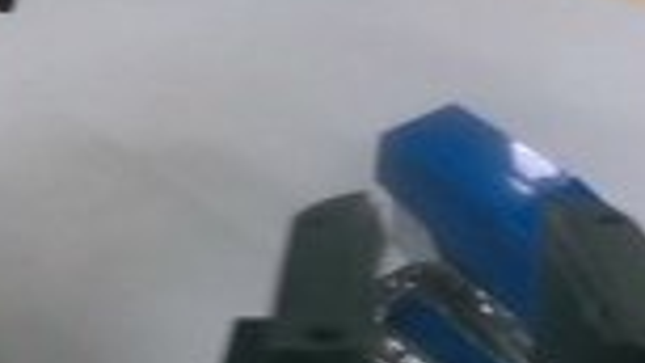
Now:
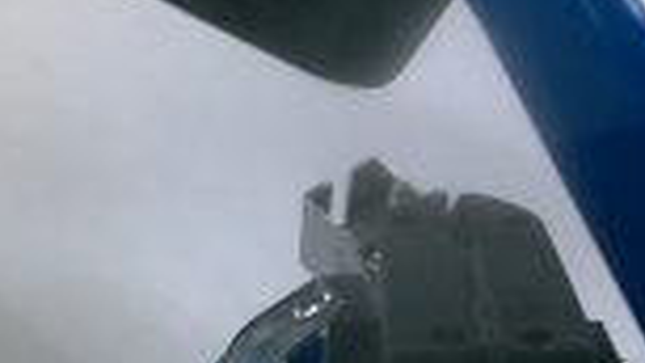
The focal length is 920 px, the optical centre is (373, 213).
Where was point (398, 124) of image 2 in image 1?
hidden
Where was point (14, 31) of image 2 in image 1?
[198, 137]
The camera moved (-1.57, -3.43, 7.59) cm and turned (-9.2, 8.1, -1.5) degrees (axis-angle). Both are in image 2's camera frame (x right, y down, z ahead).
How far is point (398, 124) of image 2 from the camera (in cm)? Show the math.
Same point in image 1: hidden, so can't triangulate
Depth ≈ 20.8 cm
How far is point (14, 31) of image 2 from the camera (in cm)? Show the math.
Same point in image 1: (198, 137)
Lens distortion: small
Corrected for the turn = (198, 137) rotated by (9.2, -8.1, 1.5) degrees = (56, -28)
Shift in y = -28 - 31 = -59 px
Pixels from centre = -28 - 213 = -241 px
Depth = (focal length * move down - pixels from centre * move ahead) / shift = (920 * (-3.43) - (-241) * 7.59) / (-59) = (-3155.6 - (-1829.19)) / (-59) = -1326.41 / (-59) = 22.5 cm
